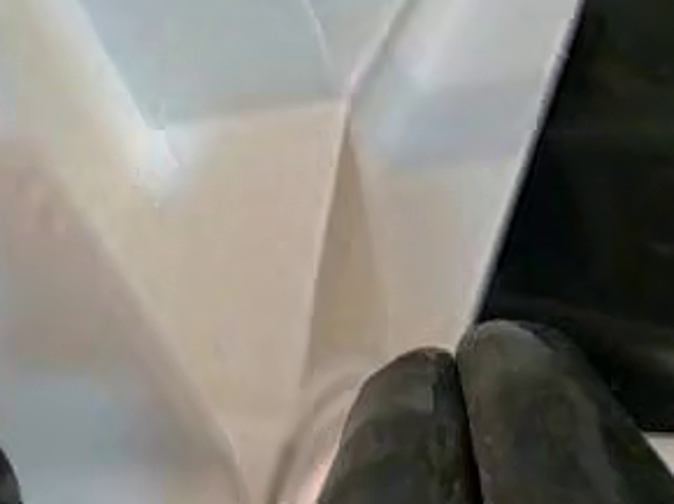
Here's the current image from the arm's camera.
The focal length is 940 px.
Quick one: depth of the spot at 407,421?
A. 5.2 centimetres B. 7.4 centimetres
B
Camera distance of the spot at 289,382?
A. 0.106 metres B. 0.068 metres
A
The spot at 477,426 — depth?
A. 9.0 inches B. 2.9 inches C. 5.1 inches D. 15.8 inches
B
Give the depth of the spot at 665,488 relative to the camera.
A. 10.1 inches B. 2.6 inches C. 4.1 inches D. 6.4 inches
B
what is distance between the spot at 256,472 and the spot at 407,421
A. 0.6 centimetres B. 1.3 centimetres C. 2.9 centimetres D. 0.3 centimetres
C
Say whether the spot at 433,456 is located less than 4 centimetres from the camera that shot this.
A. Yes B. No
B
